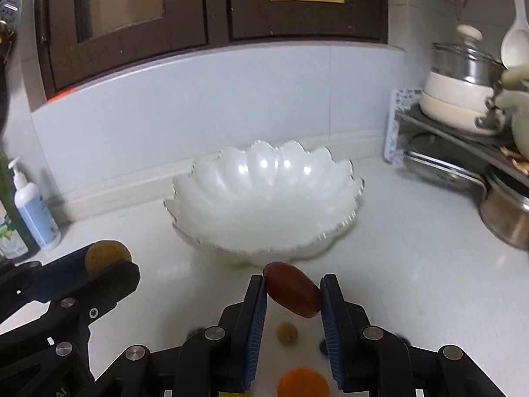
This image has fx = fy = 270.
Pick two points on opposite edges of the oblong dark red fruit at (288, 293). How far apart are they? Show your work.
True span ≈ 1.9 cm
Endpoints: (279, 305), (305, 274)
Apparent span = √((305 - 279)² + (305 - 274)²) = 40 px
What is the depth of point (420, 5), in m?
0.417
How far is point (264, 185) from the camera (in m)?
0.485
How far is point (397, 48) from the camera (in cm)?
49.6
